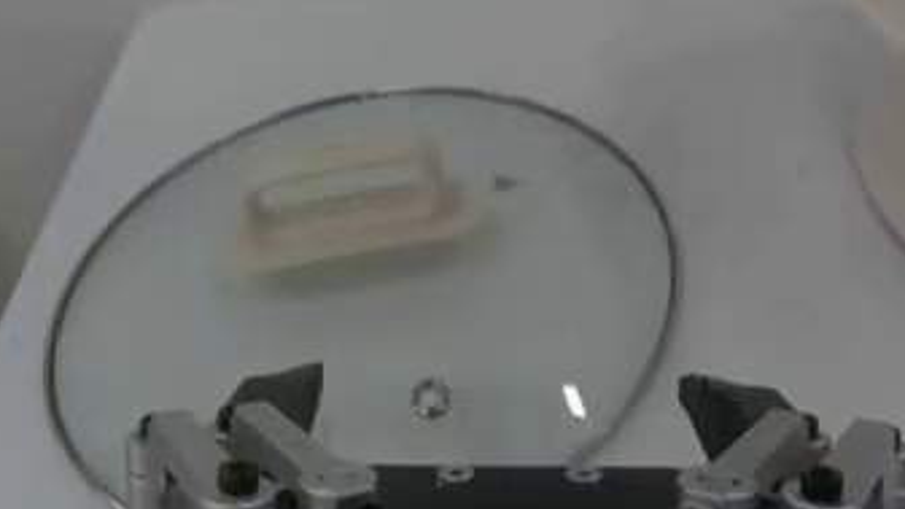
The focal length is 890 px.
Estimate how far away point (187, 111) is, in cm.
53.1
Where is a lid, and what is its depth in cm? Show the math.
Position in the image: (413, 235)
Opposite edges: (58, 310), (675, 263)
Apparent span = √((675 − 58)² + (310 − 263)²) = 619 px
True span ≈ 28.0 cm
Distance = focal length × true span ÷ apparent span = 890 × 28.0 ÷ 619 = 40.3 cm
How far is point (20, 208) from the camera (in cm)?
74.9
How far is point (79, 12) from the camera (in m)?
0.651
